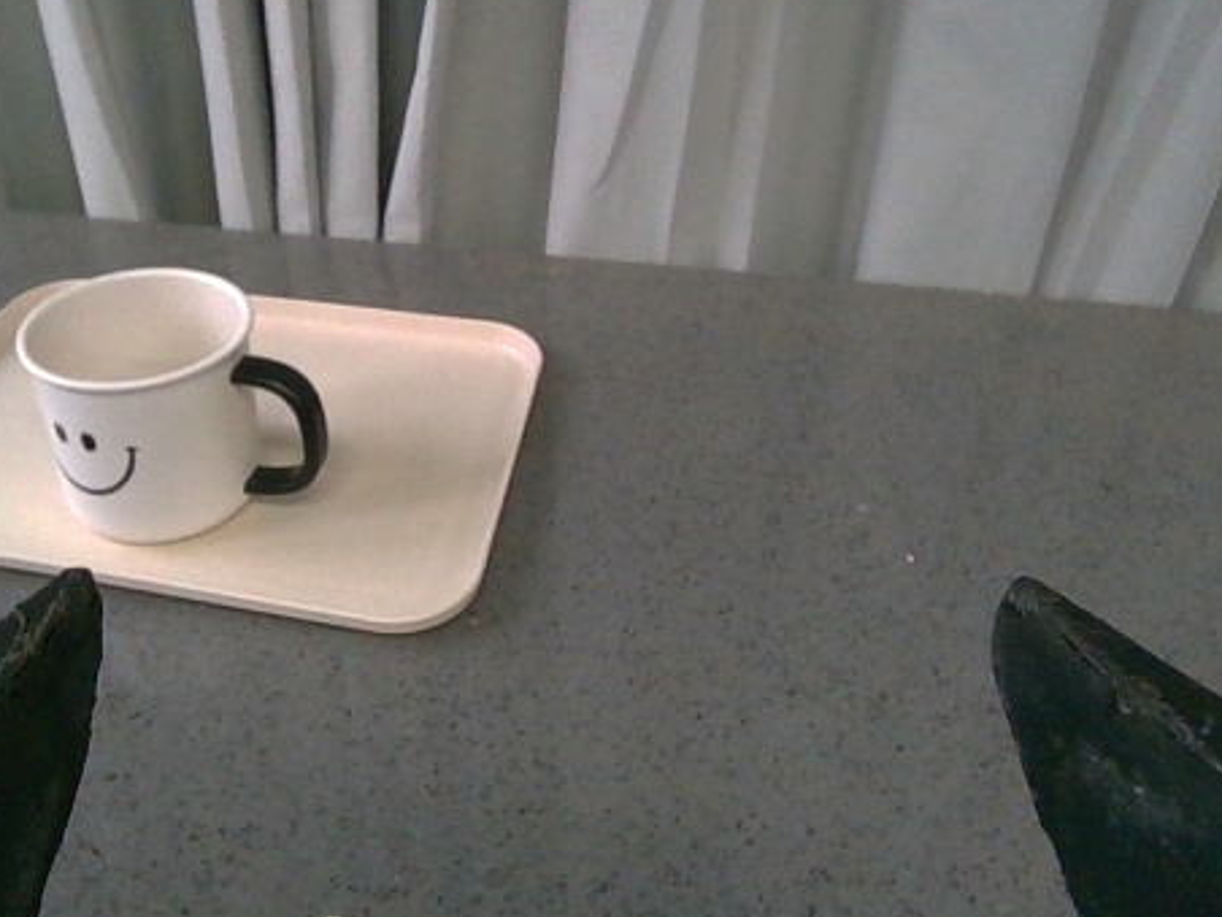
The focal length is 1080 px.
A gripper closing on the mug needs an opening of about 9.3 centimetres.
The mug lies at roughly 40.2 centimetres from the camera.
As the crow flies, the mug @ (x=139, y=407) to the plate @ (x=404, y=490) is 13.1 centimetres.
